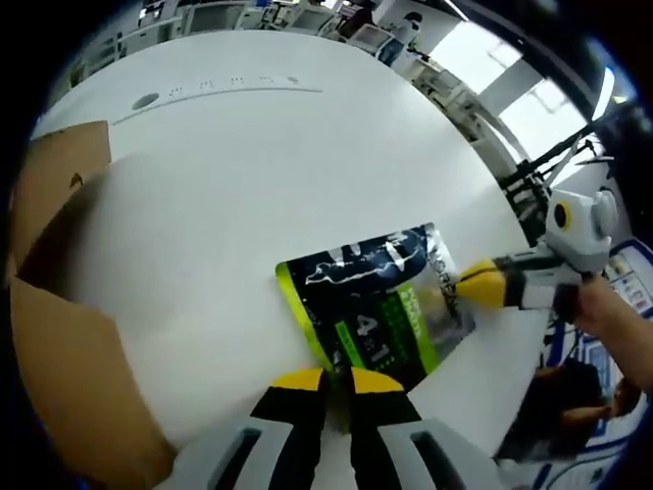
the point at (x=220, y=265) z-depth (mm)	121
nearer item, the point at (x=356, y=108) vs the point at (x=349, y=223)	point at (x=349, y=223)
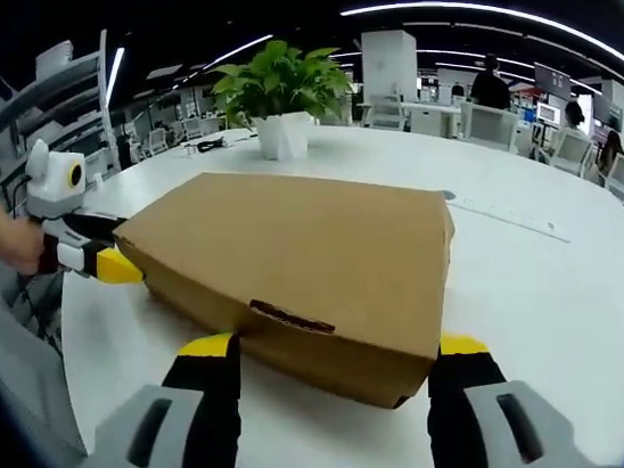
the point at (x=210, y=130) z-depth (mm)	4815
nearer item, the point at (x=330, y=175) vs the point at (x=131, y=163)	point at (x=330, y=175)
